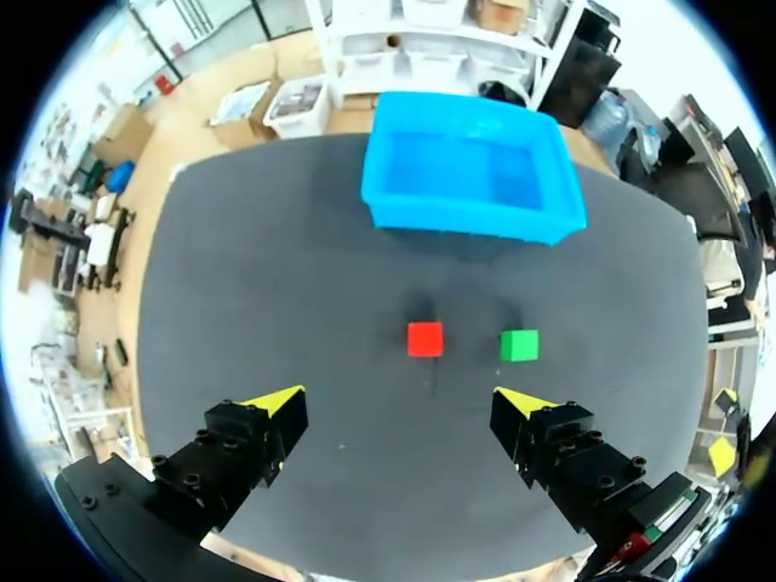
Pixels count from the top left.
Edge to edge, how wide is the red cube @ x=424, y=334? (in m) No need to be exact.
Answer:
0.03 m.
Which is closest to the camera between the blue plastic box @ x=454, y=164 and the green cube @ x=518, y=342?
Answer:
The green cube.
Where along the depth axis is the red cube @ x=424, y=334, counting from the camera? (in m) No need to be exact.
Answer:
0.23 m.
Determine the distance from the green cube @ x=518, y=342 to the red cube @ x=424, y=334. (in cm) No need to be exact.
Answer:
9 cm.
